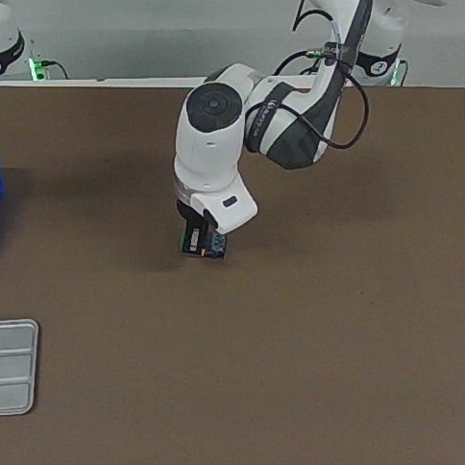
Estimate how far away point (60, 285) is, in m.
0.97
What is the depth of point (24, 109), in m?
1.21
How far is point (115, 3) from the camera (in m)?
1.79
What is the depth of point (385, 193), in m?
1.09
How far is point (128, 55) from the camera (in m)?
1.96
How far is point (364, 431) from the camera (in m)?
0.85
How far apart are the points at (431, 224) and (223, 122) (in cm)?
53.8
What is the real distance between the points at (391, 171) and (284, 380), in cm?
46.6
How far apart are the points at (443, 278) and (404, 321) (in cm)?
11.4
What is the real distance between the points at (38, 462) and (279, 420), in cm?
34.3
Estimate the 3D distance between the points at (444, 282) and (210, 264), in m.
0.39
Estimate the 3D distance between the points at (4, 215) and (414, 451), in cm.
75.1
